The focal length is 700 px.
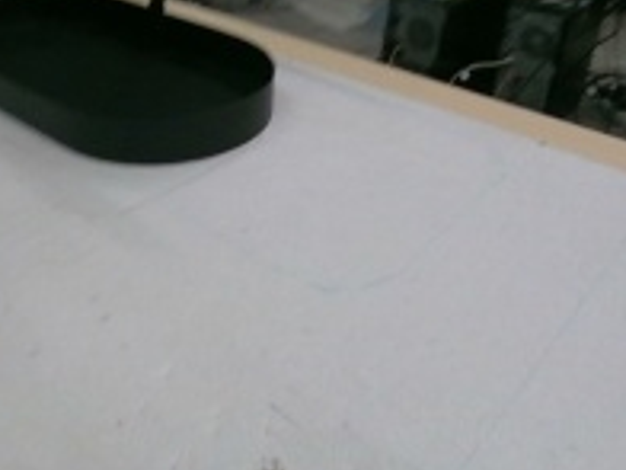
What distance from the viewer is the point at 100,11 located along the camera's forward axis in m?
0.567

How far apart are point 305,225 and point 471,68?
1.530 metres

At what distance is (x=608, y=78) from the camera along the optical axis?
6.728ft

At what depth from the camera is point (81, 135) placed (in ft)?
1.282

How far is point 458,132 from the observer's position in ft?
1.474

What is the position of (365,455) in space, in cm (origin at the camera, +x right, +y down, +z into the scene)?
(1.7, 7.5, 24.8)

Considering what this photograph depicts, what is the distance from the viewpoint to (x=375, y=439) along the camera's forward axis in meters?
0.254

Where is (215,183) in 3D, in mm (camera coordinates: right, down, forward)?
(-55, -29, 385)

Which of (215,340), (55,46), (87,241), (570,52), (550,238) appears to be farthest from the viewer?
(570,52)

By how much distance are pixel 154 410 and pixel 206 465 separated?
0.031 meters

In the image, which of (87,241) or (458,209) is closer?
(87,241)

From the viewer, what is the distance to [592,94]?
1.996 metres

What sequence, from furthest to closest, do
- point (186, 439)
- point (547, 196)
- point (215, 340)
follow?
point (547, 196)
point (215, 340)
point (186, 439)

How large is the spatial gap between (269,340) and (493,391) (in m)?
0.088

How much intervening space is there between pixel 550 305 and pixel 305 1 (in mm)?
2613

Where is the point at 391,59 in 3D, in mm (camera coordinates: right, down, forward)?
(195, -450, 1782)

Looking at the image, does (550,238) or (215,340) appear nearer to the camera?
(215,340)

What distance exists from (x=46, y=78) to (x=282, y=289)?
285 mm

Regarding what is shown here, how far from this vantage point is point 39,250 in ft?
1.069

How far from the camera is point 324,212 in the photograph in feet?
1.205

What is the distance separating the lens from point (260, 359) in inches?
11.05

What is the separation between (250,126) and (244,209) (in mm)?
75

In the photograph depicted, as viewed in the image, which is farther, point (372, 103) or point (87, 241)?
point (372, 103)
